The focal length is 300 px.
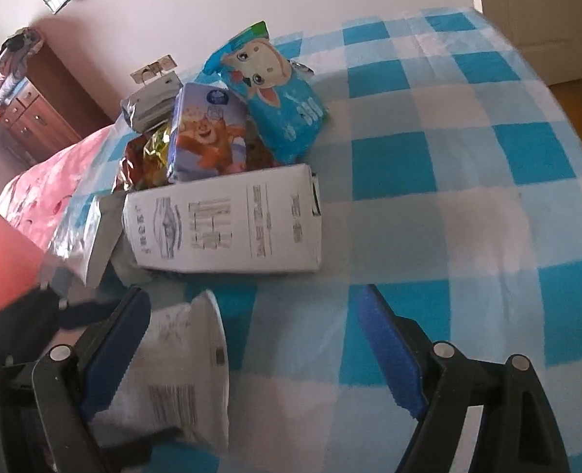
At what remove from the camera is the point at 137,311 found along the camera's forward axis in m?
0.10

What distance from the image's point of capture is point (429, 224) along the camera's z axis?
0.17 m

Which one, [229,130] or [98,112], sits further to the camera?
[98,112]

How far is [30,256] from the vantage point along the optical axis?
319 mm

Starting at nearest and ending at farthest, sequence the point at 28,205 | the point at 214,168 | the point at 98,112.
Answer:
the point at 214,168 < the point at 28,205 < the point at 98,112

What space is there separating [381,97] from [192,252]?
0.657 feet

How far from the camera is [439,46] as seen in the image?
242 millimetres

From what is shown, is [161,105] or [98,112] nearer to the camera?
[161,105]

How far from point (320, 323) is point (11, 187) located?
1729 millimetres

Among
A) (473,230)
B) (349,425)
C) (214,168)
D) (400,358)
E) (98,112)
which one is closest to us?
(400,358)

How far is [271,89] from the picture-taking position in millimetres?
201

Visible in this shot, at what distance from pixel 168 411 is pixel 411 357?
0.14 metres

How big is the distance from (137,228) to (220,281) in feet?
0.23

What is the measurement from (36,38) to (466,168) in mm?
2326

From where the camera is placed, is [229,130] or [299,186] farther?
[229,130]

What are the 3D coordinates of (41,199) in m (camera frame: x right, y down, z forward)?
(-0.788, -0.102, 0.700)

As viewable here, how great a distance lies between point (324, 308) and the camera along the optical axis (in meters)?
0.17

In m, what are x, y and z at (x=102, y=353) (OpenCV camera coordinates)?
(-0.052, 0.035, 0.068)

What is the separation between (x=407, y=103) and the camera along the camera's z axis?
0.719 feet

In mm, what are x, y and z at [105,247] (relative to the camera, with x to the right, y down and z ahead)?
(-147, 11, 206)

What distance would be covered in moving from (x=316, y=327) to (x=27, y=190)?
125.7cm

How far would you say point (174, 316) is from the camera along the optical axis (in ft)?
0.56

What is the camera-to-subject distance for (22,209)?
753 mm
